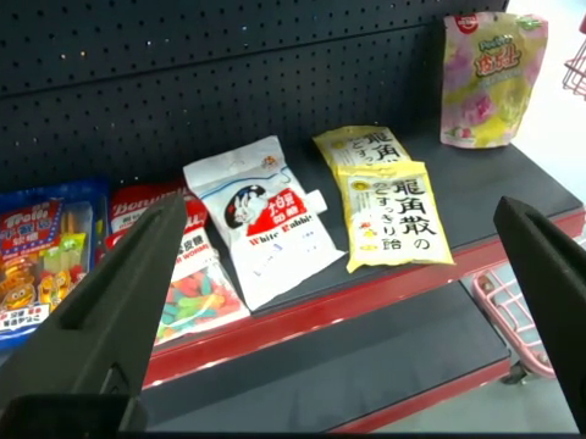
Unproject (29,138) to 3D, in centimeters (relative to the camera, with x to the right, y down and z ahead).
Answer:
(-34.3, -10.6, 54.2)

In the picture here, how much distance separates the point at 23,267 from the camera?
1.610 ft

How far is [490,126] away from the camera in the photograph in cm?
64.3

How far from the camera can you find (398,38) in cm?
61.1

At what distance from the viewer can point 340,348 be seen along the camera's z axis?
849 mm

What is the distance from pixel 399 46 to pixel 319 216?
0.989ft

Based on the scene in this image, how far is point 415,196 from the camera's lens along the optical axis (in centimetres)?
56.0

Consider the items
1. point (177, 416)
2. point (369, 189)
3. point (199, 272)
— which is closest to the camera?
point (199, 272)

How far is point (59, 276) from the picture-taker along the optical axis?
1.575 ft

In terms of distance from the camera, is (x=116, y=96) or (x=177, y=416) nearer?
(x=116, y=96)

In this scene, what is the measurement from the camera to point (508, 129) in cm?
65.1

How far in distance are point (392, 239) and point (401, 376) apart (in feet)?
1.430

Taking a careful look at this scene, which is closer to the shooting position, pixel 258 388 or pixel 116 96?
pixel 116 96

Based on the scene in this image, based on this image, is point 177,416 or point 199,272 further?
point 177,416

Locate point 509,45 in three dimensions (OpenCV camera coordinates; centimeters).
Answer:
(33.4, -26.8, 60.2)

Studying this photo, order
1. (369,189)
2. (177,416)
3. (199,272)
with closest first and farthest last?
(199,272) < (369,189) < (177,416)

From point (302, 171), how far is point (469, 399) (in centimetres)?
66.3

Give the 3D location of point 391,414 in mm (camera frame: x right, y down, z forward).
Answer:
(197, 390, 784)

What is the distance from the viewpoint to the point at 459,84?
24.56 inches

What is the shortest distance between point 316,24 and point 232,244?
326 mm

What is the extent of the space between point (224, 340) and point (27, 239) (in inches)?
11.24

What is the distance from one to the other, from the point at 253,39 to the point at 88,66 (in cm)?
20.9

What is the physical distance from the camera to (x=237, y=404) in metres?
0.783
